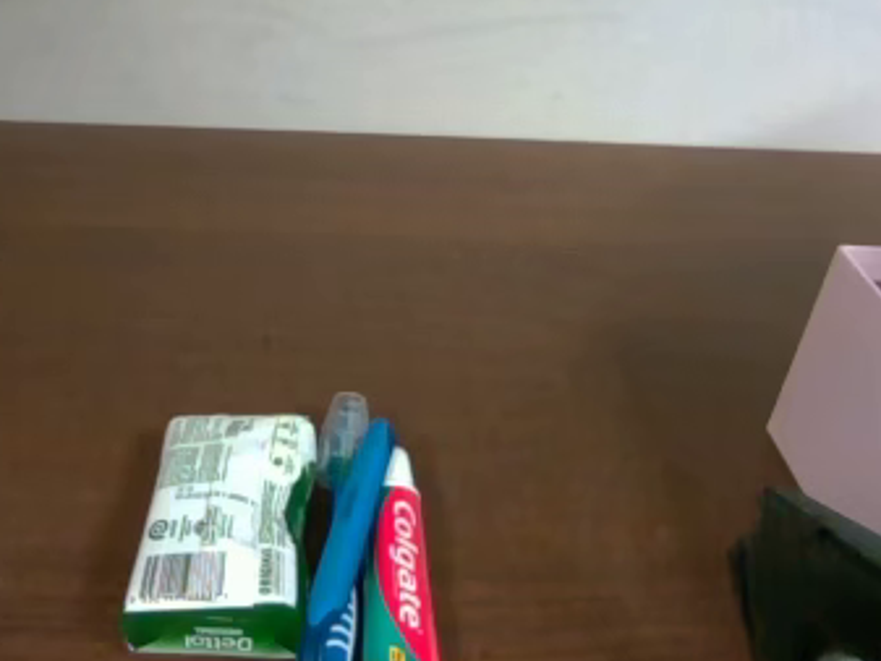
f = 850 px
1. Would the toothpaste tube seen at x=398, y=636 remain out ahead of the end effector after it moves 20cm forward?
no
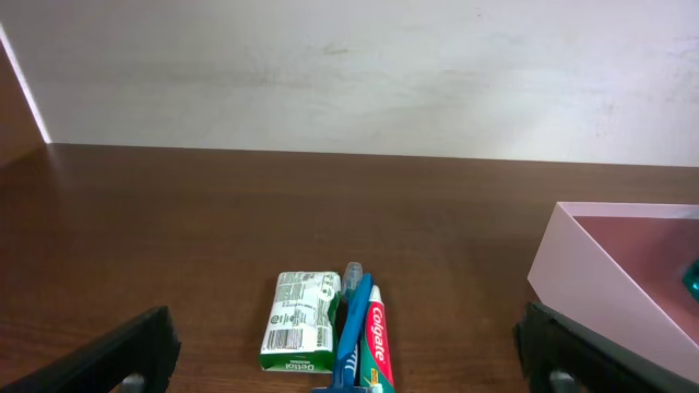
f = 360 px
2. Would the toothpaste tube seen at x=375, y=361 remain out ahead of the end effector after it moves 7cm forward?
yes
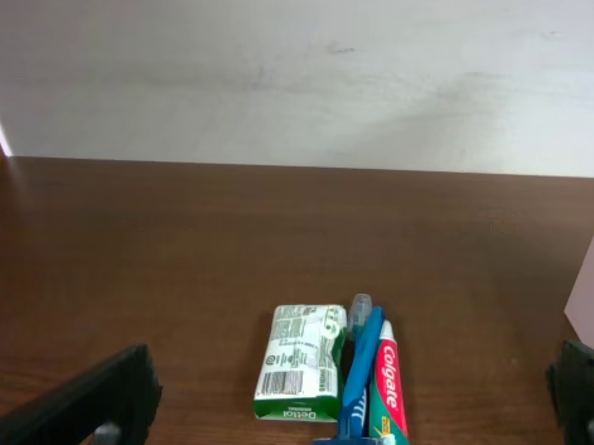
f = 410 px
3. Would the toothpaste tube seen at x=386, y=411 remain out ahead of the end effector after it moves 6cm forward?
yes
